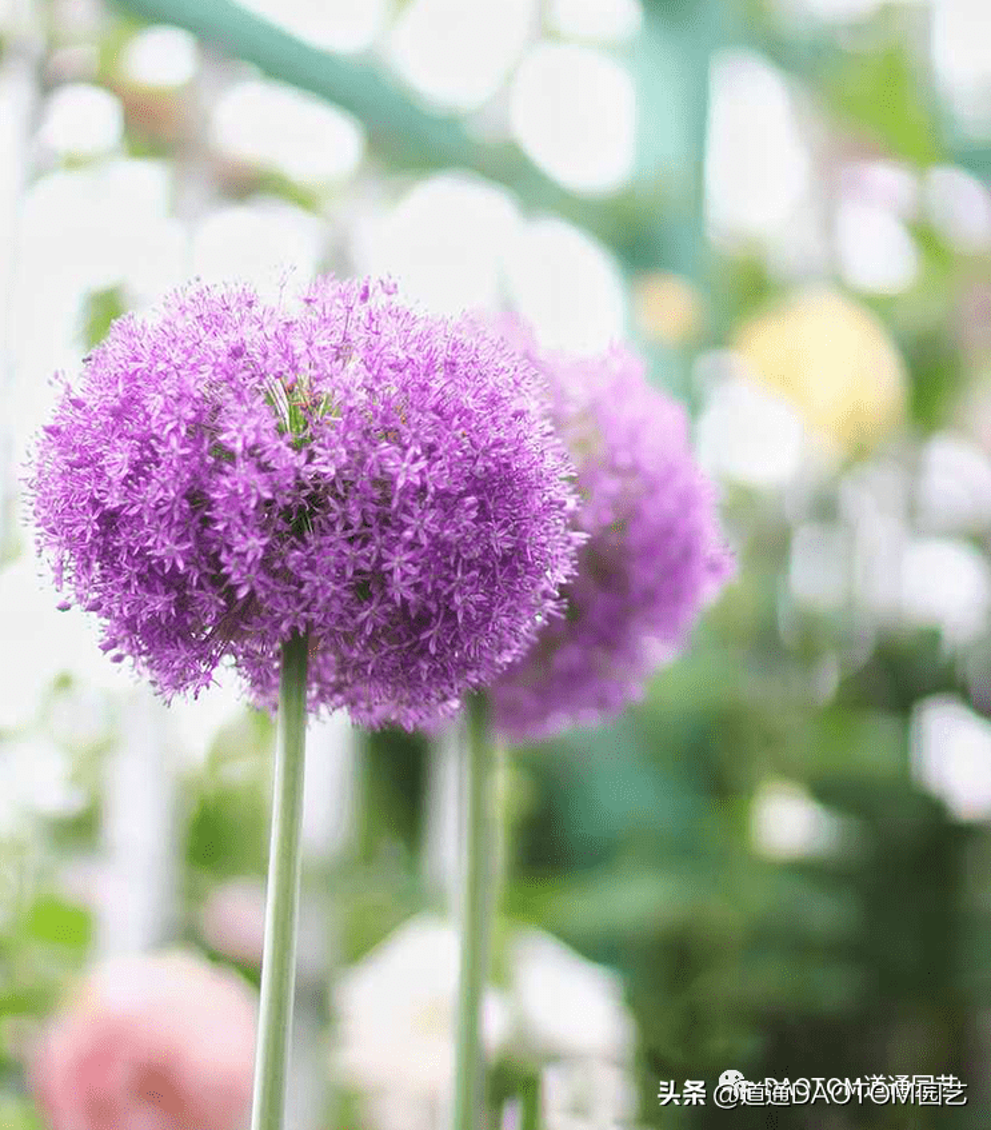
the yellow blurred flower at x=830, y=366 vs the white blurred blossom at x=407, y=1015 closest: The white blurred blossom
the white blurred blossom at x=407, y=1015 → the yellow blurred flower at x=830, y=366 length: 56.3 cm
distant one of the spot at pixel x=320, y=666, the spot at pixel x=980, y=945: The spot at pixel x=980, y=945
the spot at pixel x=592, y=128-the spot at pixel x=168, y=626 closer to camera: The spot at pixel x=168, y=626
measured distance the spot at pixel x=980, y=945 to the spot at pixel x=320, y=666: 96.1 cm
